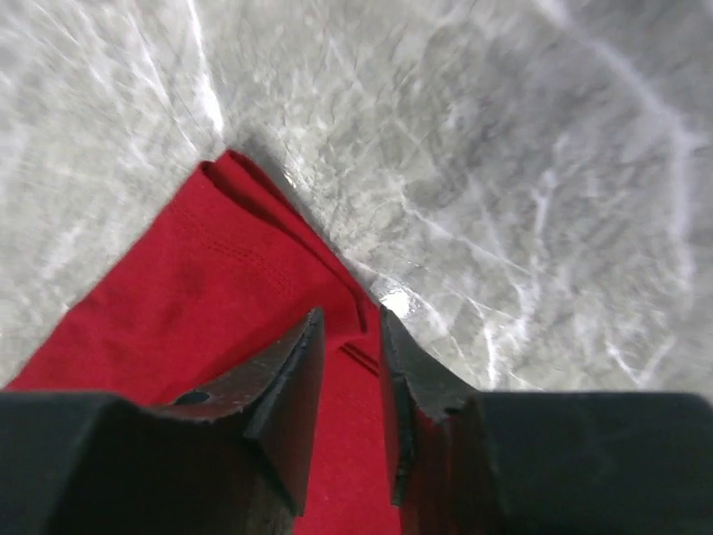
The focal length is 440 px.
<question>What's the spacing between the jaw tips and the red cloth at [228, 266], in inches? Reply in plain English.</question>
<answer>The straight-line distance between the gripper tips and the red cloth at [228, 266] is 3.3 inches.</answer>
